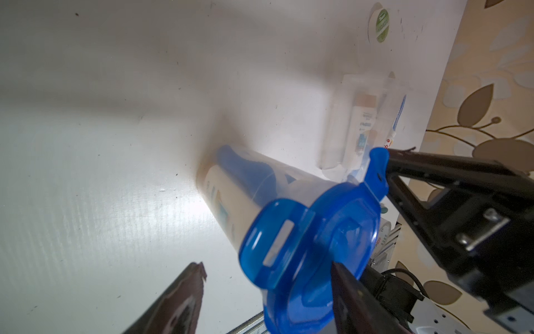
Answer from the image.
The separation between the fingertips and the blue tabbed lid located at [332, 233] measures 38 millimetres.
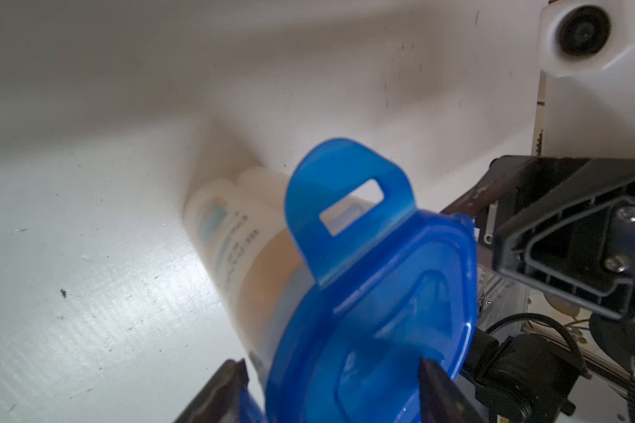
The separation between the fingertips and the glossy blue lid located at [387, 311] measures 30 millimetres.
